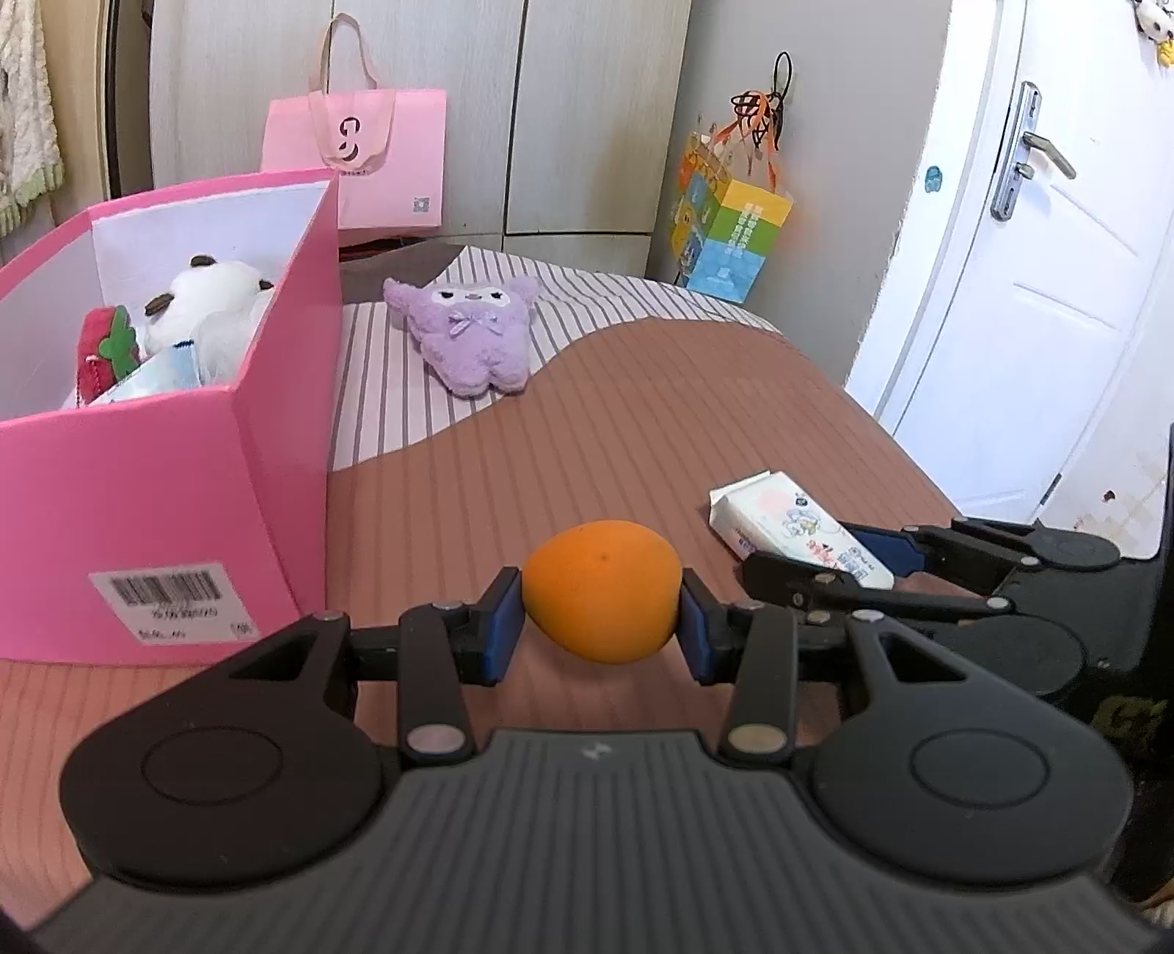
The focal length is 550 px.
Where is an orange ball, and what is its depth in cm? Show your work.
Location: (601, 588)
Endpoints: (522, 580), (678, 599)
Size in pixels = sqrt((678 - 522)^2 + (599 - 580)^2) = 157 px
Physical size: about 3.9 cm
Depth = focal length * physical size / size in pixels = 550 * 3.9 / 157 = 13.7 cm
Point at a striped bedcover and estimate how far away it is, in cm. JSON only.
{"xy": [393, 402], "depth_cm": 28.9}
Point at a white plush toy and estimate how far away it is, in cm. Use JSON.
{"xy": [213, 286], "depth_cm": 23.6}
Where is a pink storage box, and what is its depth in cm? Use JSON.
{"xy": [165, 528], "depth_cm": 10.8}
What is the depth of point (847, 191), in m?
0.635
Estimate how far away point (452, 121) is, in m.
0.854
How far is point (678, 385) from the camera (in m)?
0.347
